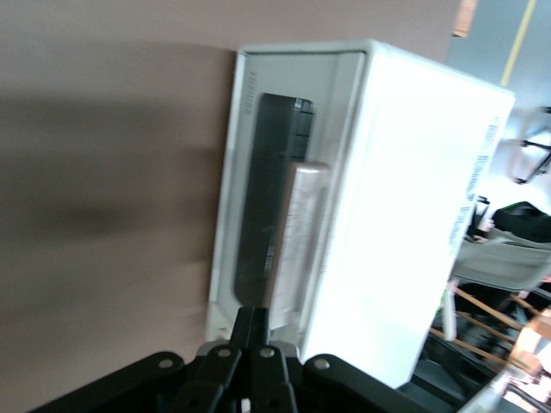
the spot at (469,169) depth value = 31.5 centimeters
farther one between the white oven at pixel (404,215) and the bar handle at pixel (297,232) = the white oven
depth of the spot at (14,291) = 31.7 centimeters
